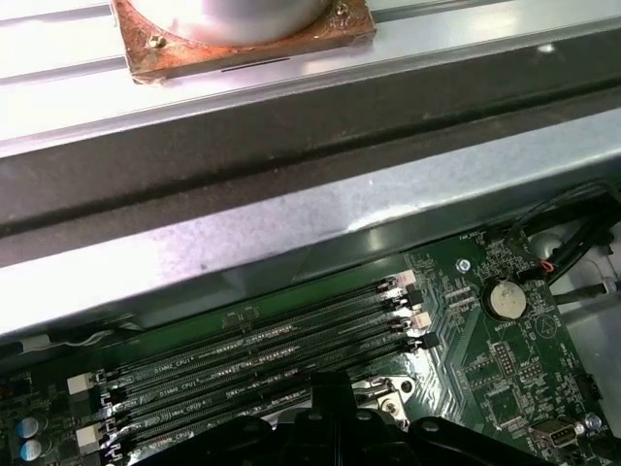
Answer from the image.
Seen from the camera, the point at <306, 438> lies at a depth of 9.5 centimetres.
The 3D distance between the point at <565, 239> and the point at <236, 99> comes to 22.0 centimetres.
Between the point at <236, 99> and the point at <558, 397>, the lens is nearest to the point at <558, 397>.
distance from the point at <306, 438> to the point at <413, 300> is roughly 10.1 centimetres
